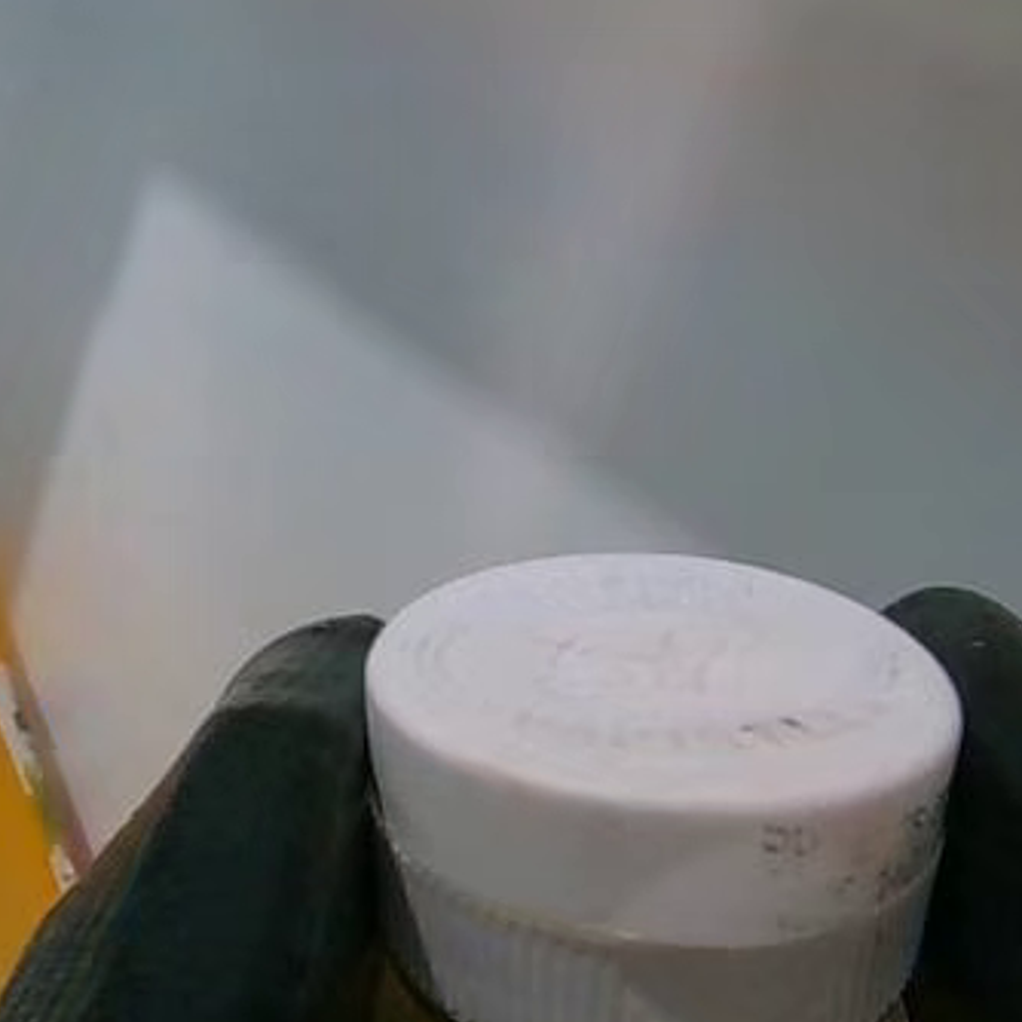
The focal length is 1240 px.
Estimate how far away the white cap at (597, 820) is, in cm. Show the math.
Physical span ~ 3.2 cm
Edge pixels: (384, 820), (940, 820)
Apparent span = 940 - 384 = 556 px
Distance from the camera = focal length * physical span / apparent span = 1240 * 3.2 / 556 = 7.1 cm
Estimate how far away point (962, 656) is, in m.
0.080
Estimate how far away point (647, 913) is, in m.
0.064
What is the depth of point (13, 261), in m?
0.278
